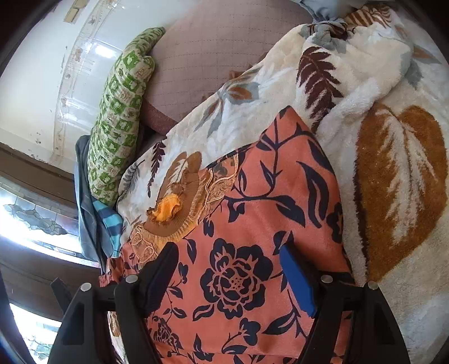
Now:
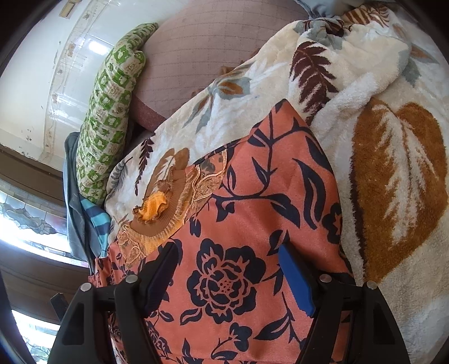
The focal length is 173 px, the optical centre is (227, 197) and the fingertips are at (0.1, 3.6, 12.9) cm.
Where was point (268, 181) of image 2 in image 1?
[274, 183]
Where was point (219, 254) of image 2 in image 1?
[231, 252]
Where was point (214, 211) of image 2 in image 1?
[226, 212]
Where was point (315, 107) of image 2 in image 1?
[320, 113]
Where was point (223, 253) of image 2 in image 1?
[234, 252]
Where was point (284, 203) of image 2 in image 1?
[288, 205]
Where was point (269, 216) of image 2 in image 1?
[275, 217]
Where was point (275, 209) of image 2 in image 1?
[280, 210]
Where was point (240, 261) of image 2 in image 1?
[250, 259]
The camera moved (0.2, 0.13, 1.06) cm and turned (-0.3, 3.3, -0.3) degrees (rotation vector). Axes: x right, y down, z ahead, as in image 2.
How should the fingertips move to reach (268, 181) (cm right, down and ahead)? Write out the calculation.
In image 1: (274, 183)
Lens distortion: small
Without the rotation = (274, 183) rotated by (0.3, -3.3, 0.3) degrees = (264, 183)
Disparity in x = 264 − 268 = -4 px, too small to triangulate
Depth by eye ≈ 11.8 cm
Right of the camera = (x − centre x) × depth / focal length = (268 − 227) × 11.8 / 173 = 2.8 cm
Down from the camera = (y − centre y) × depth / focal length = (181 − 197) × 11.8 / 173 = -1.1 cm
Offset = (right, down, depth) − fingertips = (2.8, -1.1, 11.8) − (0.1, 3.6, 12.9) = (2.7, -4.7, -1.1) cm
Between the fingers? no
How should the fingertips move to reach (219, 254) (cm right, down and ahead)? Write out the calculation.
In image 1: (231, 252)
Lens distortion: small
Without the rotation = (231, 252) rotated by (0.3, -3.3, 0.3) degrees = (221, 251)
Disparity in y = 251 − 254 = -3 px, too small to triangulate
Depth by eye ≈ 13.9 cm
Right of the camera = (x − centre x) × depth / focal length = (219 − 227) × 13.9 / 173 = -0.6 cm
Down from the camera = (y − centre y) × depth / focal length = (254 − 197) × 13.9 / 173 = 4.6 cm
Offset = (right, down, depth) − fingertips = (-0.6, 4.6, 13.9) − (0.1, 3.6, 12.9) = (-0.7, 1.0, 1.0) cm
Between the fingers? maybe
